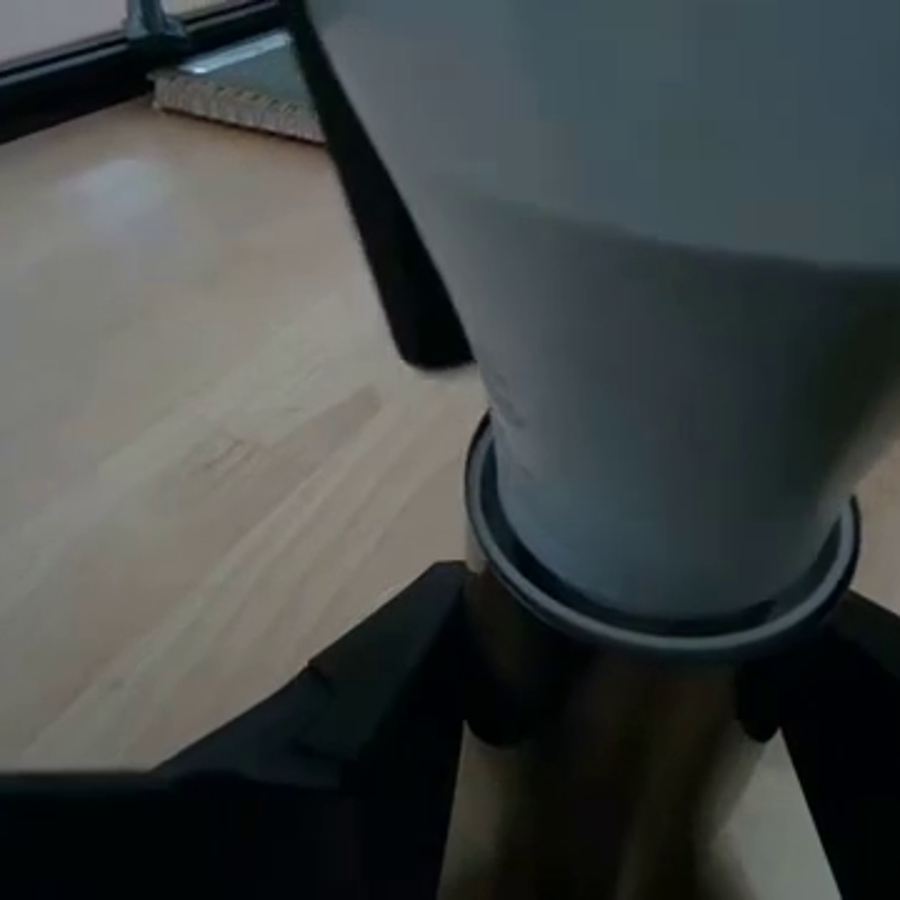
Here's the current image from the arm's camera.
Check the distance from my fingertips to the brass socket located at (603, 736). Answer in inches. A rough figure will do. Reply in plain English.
Around 1 in, I'd say.

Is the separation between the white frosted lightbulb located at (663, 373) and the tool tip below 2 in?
no

